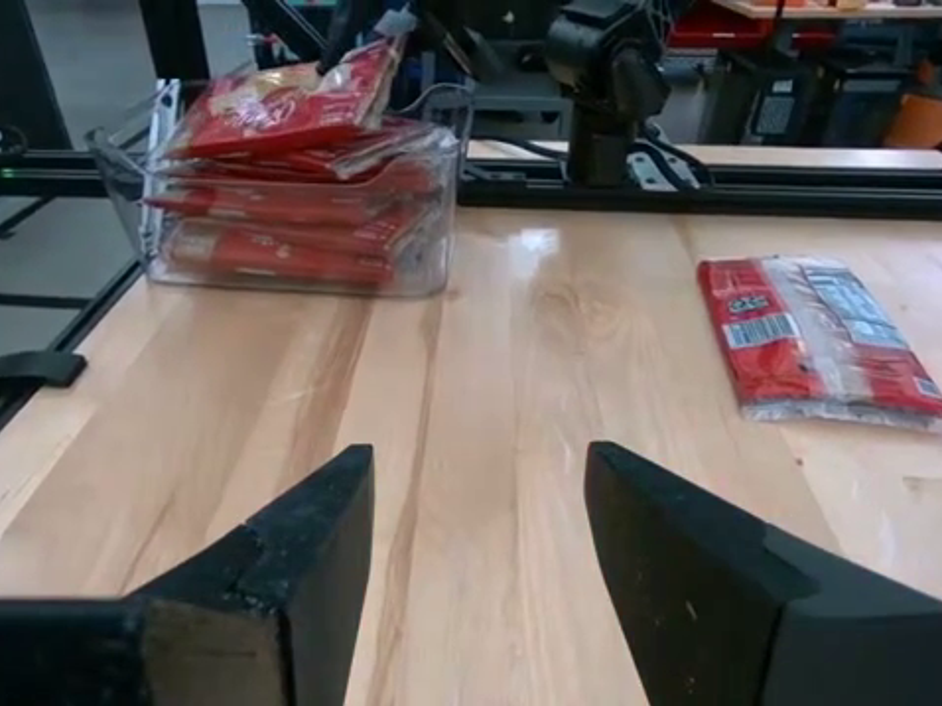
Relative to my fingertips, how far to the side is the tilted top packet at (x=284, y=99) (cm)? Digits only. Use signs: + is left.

10.2

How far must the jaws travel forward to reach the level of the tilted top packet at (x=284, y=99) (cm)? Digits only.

37.6

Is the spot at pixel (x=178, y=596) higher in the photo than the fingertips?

no

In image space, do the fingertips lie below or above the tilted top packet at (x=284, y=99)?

below

